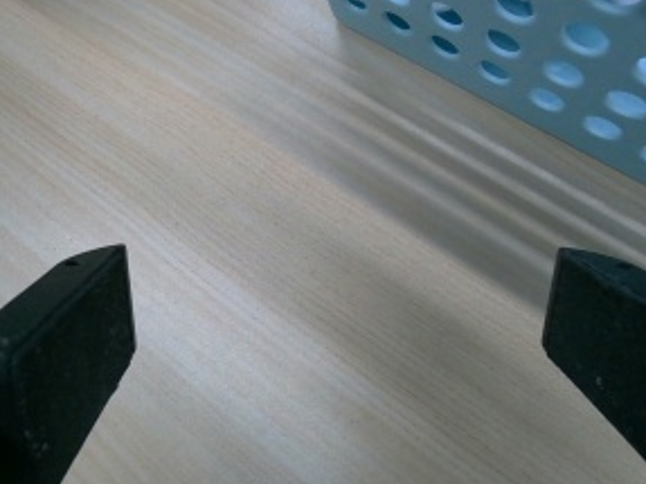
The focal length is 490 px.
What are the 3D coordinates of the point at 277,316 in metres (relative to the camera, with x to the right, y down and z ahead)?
(-0.015, 0.024, 0.157)

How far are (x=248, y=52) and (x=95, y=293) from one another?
0.12 metres

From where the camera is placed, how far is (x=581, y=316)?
8.8cm

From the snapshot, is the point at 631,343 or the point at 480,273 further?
the point at 480,273

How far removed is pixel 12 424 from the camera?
2.30 inches

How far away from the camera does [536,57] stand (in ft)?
0.37

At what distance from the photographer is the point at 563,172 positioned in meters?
0.15

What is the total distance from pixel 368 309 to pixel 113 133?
11.3cm

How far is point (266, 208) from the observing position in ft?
0.53

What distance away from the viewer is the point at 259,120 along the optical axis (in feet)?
0.55

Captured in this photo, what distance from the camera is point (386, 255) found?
0.503 ft

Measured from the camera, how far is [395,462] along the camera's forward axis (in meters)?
0.14

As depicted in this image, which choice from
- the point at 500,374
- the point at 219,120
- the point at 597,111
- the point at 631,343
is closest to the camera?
the point at 631,343

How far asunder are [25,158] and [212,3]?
0.09 meters

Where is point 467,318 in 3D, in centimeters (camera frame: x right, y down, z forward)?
(4.2, 2.2, 14.7)

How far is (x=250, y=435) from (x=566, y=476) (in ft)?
0.30

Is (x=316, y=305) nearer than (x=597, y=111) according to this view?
No

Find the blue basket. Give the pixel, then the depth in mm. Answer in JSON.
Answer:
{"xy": [541, 70], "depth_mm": 117}
